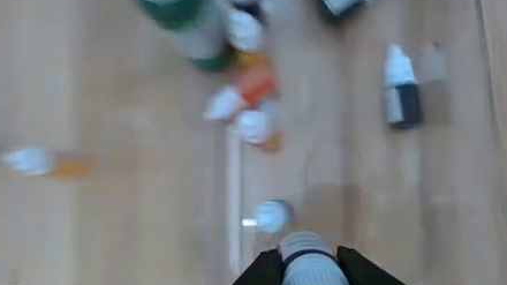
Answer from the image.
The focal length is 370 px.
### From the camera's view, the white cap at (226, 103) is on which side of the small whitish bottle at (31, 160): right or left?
right

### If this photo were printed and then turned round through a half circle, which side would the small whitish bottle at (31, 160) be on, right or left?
right

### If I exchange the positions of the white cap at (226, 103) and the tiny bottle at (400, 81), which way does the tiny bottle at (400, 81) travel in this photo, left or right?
left

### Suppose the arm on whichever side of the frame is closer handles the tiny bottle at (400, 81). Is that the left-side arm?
no

